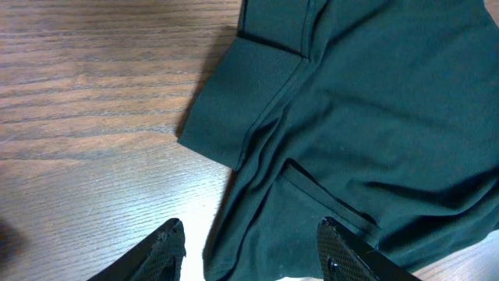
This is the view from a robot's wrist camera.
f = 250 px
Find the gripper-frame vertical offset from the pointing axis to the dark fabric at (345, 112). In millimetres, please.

Down: 24 mm.

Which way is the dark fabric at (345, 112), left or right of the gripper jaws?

Right.

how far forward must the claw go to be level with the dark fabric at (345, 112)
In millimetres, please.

201 mm.

